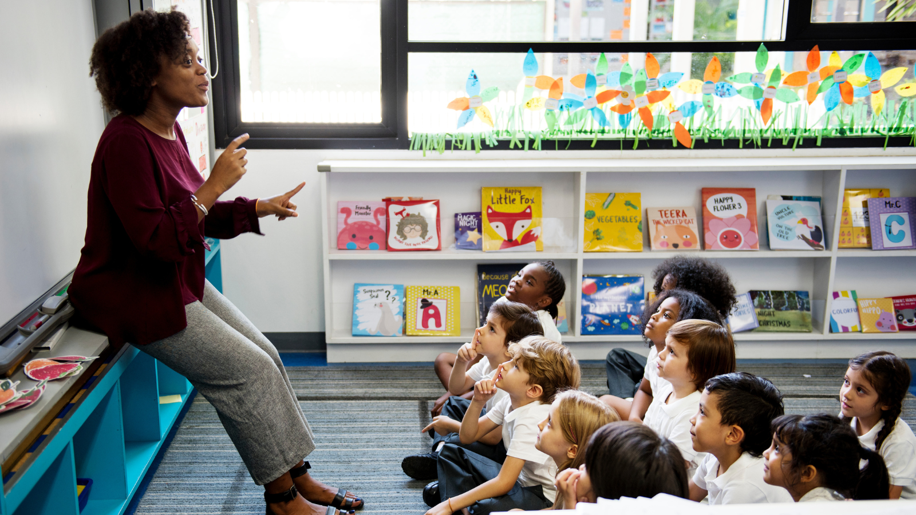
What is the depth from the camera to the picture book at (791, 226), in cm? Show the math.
Opposite edges: (767, 223), (822, 223)
Actual size parallel to the image plane ≈ 26.2 cm
Size in pixels = 822 - 767 = 55 px
Focal length ≈ 680 px
Depth = focal length × actual size / size in pixels = 680 × 26.2 / 55 = 323.9 cm
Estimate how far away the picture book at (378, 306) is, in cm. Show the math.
Opposite edges: (378, 284), (378, 335)
Actual size parallel to the image plane ≈ 24.4 cm
Size in pixels = 335 - 284 = 51 px
Depth = focal length × actual size / size in pixels = 680 × 24.4 / 51 = 325.3 cm
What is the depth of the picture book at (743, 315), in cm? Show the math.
Opposite edges: (737, 295), (747, 330)
Actual size parallel to the image plane ≈ 17.7 cm
Size in pixels = √((747 - 737)² + (330 - 295)²) = 36 px
Depth = focal length × actual size / size in pixels = 680 × 17.7 / 36 = 334.3 cm
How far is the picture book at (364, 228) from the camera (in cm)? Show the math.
Opposite edges: (337, 225), (385, 225)
Actual size parallel to the image plane ≈ 22.8 cm
Size in pixels = 385 - 337 = 48 px
Depth = focal length × actual size / size in pixels = 680 × 22.8 / 48 = 323.0 cm
